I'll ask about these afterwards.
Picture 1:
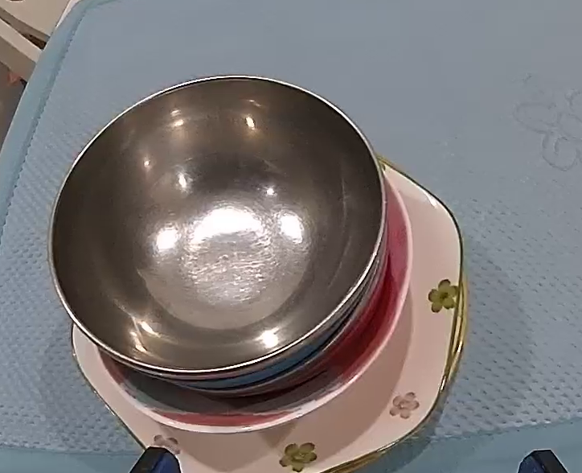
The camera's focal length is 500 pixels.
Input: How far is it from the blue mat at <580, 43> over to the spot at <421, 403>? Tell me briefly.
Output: Best guess: 37.2 centimetres.
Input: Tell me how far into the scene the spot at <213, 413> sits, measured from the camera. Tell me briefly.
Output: 16.4 centimetres, roughly.
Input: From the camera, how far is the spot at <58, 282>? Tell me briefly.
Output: 16.3 centimetres, roughly.
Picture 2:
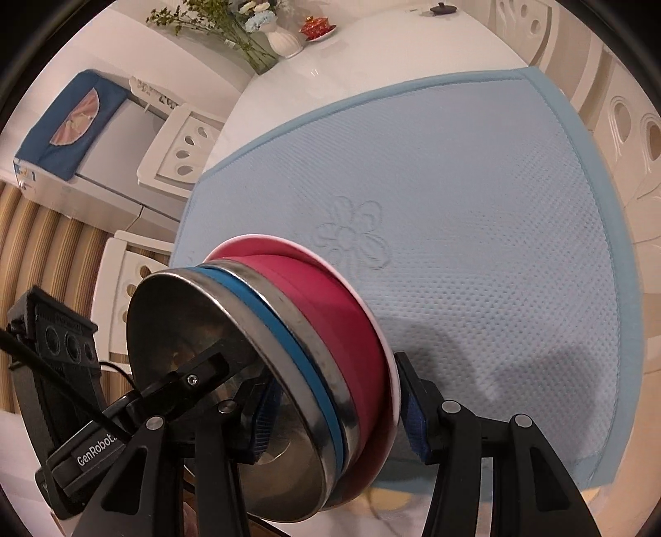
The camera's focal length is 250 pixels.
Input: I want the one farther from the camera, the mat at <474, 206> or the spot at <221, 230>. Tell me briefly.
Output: Farther: the spot at <221, 230>
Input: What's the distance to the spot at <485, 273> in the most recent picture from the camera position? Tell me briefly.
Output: Looks like 18.9 centimetres.
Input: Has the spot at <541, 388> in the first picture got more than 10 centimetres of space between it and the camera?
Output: yes
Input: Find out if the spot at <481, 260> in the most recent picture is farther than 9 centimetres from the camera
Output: yes
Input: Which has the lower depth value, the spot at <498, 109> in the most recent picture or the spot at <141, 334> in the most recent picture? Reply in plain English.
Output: The spot at <141, 334> in the most recent picture, by the look of it.
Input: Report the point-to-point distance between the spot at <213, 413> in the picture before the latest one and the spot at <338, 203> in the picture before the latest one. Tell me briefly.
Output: Somewhere around 8.8 centimetres.
